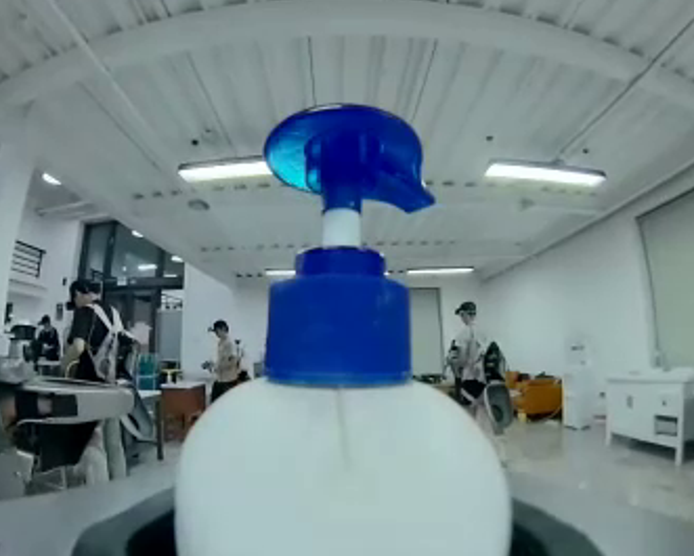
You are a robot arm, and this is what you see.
The camera depth at the spot at column 514, row 458 is 2.7 meters.
The camera sees the spot at column 420, row 238 at a depth of 4.8 meters.
Comparing how far the spot at column 302, row 28 and the spot at column 172, row 349 are from the camera, the farther is the spot at column 172, row 349.
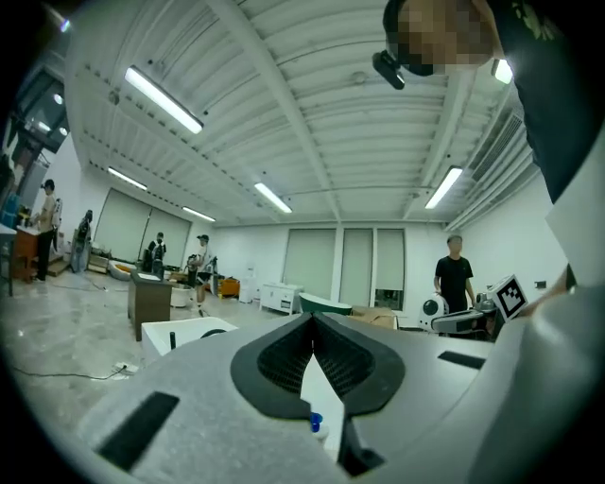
The camera depth at the spot at column 222, row 164 is 2.3 meters.
The camera sees the spot at column 416, row 130 at a depth of 1.2 meters.
Comparing how far the spot at column 298, row 279 and the spot at column 347, row 296 are from the camera, the farther is the spot at column 298, row 279.
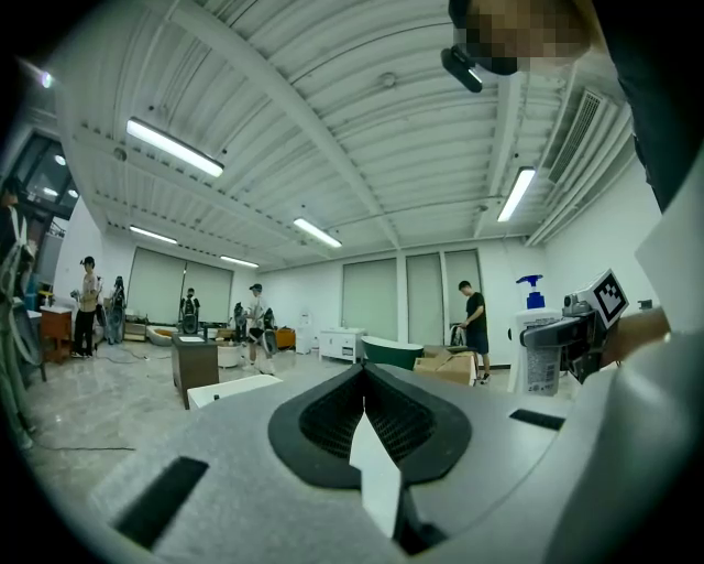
The camera depth at the spot at column 208, row 219 is 2.6 meters.
The camera sees the spot at column 479, row 253 at a depth of 3.1 meters.
Comparing how far the spot at column 461, row 260 and the spot at column 344, row 308 are from the camera, the farther is the spot at column 344, row 308.
